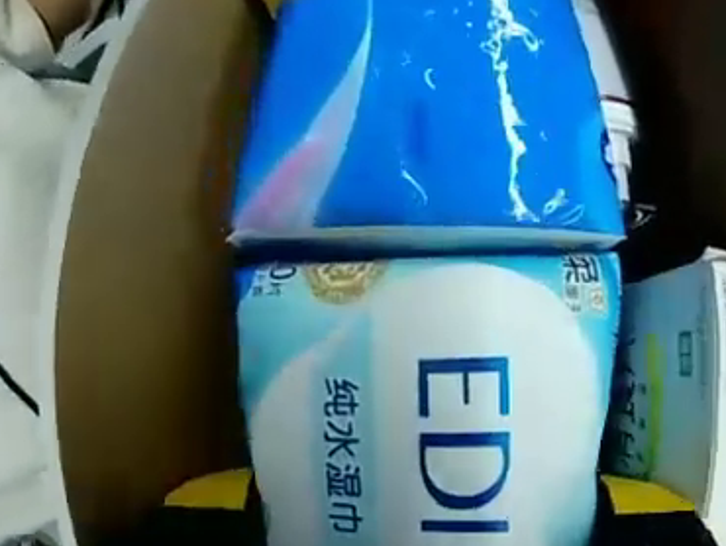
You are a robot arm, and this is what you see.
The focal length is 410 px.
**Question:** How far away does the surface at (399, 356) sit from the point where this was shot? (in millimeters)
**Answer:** 87 millimetres.

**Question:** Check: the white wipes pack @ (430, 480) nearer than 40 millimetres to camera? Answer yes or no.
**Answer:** No.

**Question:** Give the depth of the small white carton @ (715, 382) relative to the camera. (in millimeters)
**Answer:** 68 millimetres.

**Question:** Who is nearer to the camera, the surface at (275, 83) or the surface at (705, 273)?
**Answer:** The surface at (705, 273).

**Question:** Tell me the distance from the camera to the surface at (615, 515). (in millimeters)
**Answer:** 68 millimetres.

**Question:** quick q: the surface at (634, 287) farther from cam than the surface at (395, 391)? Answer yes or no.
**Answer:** Yes.

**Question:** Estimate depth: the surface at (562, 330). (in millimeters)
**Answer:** 84 millimetres.

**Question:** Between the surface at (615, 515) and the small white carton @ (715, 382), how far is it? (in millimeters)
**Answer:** 40 millimetres.

